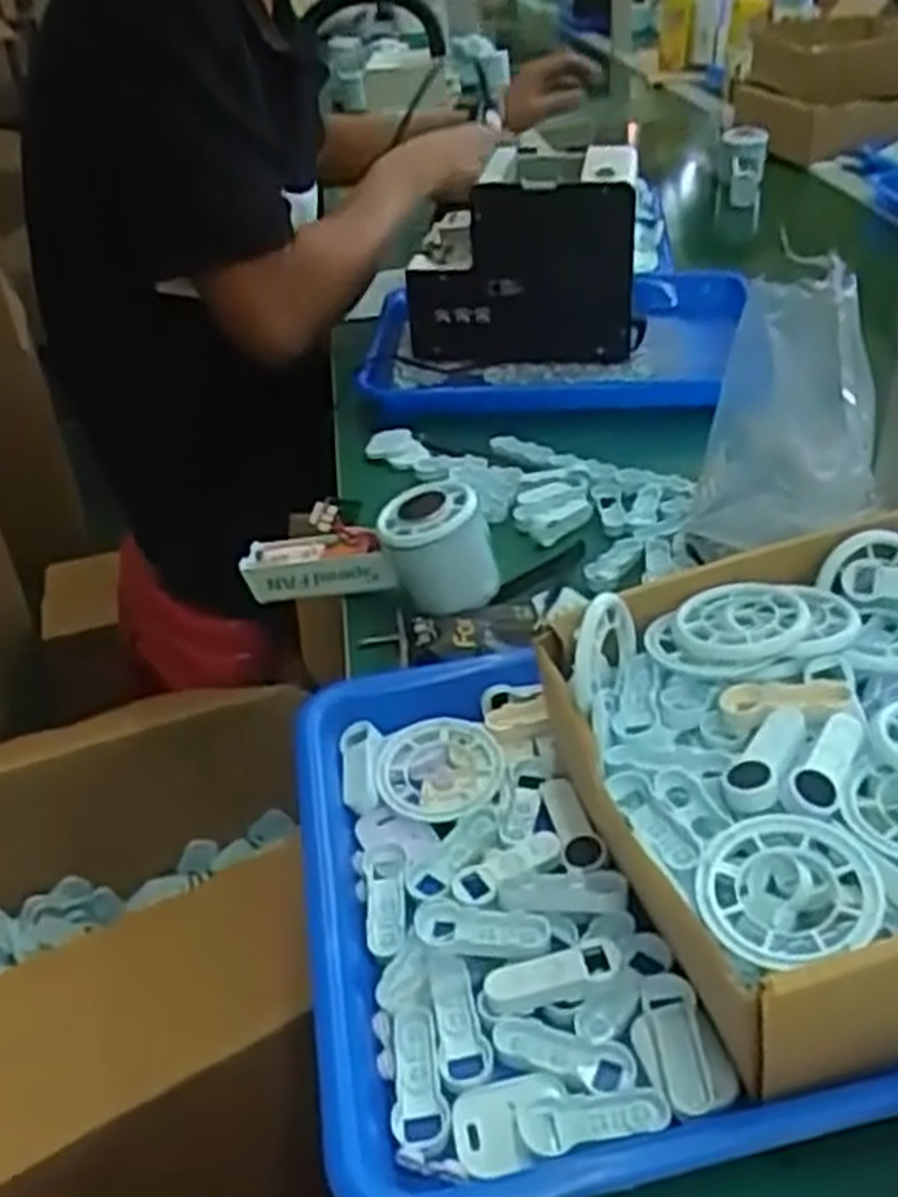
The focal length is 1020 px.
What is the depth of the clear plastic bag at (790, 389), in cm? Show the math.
Endpoints: (794, 258), (794, 536)
Actual size ≈ 14.5 cm
Size in pixels = 536 − 258 = 278 px
Distance = focal length × actual size ÷ size in pixels = 1020 × 14.5 ÷ 278 = 53.2 cm
